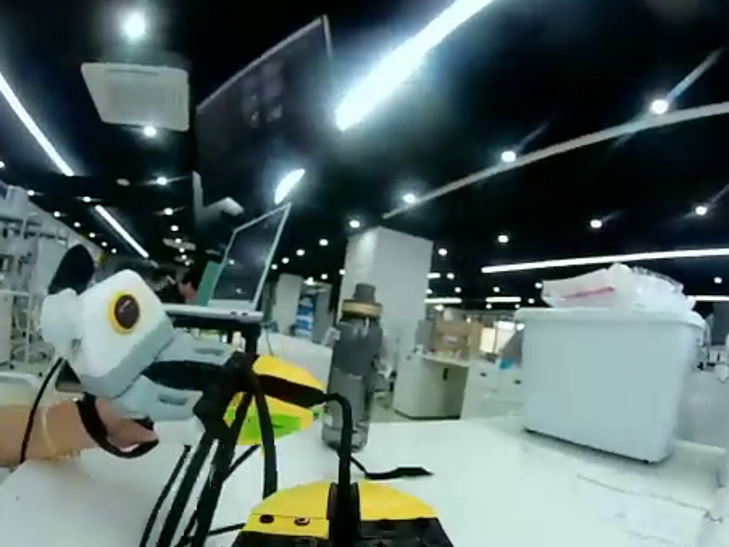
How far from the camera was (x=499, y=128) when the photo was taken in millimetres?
2927

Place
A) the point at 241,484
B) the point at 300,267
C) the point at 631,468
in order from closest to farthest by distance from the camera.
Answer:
the point at 241,484 → the point at 631,468 → the point at 300,267

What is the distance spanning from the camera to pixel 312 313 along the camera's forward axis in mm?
5623

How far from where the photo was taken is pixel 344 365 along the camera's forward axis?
47.5cm

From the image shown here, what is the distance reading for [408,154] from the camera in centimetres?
372.4

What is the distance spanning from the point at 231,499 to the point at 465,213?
503.4 cm

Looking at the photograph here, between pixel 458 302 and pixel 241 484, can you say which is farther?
pixel 458 302

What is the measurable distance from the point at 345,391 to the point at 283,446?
0.404ft

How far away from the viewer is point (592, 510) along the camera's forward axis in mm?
260

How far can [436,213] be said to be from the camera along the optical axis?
5061mm

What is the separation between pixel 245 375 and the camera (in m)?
0.196

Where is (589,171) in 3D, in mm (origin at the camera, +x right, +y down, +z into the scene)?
(2481, -1213, 3082)

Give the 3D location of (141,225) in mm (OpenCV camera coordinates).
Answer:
(-3967, -996, 5137)

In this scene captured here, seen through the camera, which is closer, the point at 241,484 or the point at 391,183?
the point at 241,484

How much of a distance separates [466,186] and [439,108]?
1.462 m

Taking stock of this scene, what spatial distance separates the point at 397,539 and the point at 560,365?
2.246ft

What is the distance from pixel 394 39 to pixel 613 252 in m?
4.515

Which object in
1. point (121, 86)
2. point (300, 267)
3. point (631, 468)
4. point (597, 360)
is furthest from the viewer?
point (300, 267)

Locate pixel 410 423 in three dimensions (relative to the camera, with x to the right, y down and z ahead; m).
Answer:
(0.100, 0.315, 0.666)

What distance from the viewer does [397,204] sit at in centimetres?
490.0

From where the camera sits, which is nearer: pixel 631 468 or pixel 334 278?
pixel 631 468

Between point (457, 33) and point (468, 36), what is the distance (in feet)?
0.278

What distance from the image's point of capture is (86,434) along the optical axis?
18.5 cm
